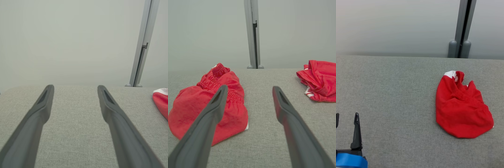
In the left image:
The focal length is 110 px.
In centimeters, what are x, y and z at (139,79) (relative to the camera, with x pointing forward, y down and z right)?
(74.7, -2.8, 36.1)

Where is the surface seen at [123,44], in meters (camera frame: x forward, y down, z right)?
(0.653, -0.227, 0.227)

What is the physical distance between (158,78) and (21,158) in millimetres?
850

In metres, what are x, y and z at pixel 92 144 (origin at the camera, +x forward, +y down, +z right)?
(0.230, 0.121, 0.017)

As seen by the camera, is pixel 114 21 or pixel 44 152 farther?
pixel 114 21

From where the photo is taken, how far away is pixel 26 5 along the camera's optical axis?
58.7cm

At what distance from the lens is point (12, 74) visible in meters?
0.780

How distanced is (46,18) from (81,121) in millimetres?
600

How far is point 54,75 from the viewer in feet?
2.506

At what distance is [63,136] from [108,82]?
57.3 centimetres

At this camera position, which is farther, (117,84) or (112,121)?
(117,84)

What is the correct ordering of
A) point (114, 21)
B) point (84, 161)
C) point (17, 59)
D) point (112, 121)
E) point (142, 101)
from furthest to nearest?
1. point (17, 59)
2. point (114, 21)
3. point (142, 101)
4. point (84, 161)
5. point (112, 121)

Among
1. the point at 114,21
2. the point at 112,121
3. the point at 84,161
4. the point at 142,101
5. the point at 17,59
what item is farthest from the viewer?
the point at 17,59

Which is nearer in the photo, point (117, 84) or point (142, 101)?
point (142, 101)

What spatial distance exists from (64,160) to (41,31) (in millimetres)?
659

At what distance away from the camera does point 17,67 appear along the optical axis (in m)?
0.754

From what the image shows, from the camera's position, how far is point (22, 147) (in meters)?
0.055

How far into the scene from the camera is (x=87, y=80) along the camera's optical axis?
30.13 inches

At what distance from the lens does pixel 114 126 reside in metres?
0.072

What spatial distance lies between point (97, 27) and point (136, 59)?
30.2 centimetres

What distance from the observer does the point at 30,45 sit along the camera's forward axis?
0.682m

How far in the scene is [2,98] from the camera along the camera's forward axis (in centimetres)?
40.2

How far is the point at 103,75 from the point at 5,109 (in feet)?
1.855
